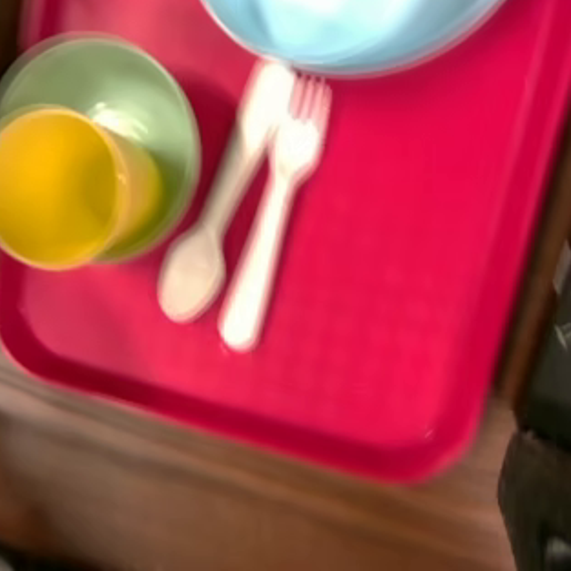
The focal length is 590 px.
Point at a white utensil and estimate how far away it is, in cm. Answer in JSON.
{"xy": [298, 143], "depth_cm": 33.1}
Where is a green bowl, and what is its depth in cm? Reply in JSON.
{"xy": [92, 75], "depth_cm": 33.7}
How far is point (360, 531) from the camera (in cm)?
35.5
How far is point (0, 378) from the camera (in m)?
0.397
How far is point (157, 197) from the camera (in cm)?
31.6
